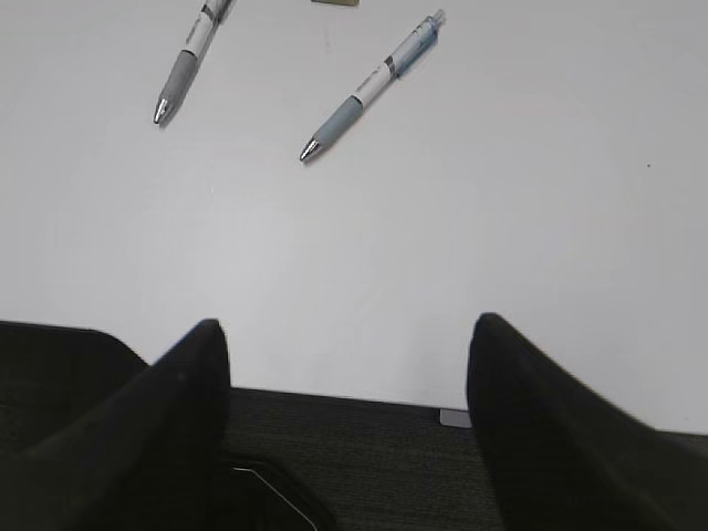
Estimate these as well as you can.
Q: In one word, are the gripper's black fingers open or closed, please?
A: Open
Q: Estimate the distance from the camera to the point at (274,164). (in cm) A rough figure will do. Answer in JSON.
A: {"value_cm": 34}
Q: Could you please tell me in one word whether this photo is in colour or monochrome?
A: Colour
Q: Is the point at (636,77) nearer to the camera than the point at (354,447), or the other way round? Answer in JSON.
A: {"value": "point at (636,77)"}
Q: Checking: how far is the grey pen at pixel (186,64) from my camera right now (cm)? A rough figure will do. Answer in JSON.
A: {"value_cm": 36}
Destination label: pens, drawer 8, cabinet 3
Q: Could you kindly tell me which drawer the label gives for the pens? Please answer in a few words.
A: Drawer 8
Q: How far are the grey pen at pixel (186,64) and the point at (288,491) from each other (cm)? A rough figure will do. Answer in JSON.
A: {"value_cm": 73}
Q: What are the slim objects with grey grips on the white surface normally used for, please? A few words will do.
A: Writing on paper
